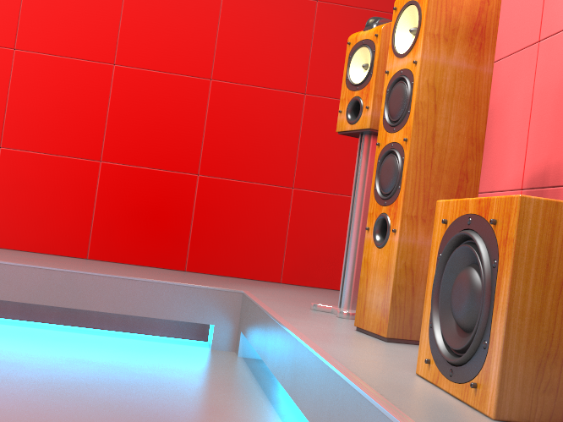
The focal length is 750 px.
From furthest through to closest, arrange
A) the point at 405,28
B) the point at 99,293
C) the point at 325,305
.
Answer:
the point at 99,293 > the point at 325,305 > the point at 405,28

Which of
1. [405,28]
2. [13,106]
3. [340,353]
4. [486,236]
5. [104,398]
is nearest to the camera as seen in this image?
[486,236]

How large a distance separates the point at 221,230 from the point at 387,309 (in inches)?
75.9

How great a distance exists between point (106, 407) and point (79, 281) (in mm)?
1131

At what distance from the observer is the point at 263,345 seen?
2.39 meters

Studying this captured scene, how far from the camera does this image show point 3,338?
2651 mm

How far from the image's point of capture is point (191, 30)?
3848 mm

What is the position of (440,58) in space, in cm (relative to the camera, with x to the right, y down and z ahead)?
(43, -42, 207)

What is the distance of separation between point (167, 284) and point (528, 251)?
2.01m

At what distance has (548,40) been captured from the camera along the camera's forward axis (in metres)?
2.48

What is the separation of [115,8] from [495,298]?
120 inches

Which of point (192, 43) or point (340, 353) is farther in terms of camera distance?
point (192, 43)

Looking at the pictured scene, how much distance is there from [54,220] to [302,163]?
4.27ft

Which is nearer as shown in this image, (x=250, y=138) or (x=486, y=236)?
(x=486, y=236)

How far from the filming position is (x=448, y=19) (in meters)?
2.08

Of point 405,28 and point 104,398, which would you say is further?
point 405,28

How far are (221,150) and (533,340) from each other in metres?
2.79

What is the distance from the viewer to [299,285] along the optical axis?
12.9ft

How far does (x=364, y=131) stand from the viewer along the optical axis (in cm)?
258

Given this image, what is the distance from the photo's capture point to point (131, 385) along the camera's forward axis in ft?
7.23

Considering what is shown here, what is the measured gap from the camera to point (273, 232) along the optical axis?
390cm

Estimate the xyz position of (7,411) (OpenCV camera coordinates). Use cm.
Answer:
(-65, 47, 175)

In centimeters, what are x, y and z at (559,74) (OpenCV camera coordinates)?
(87, -43, 238)
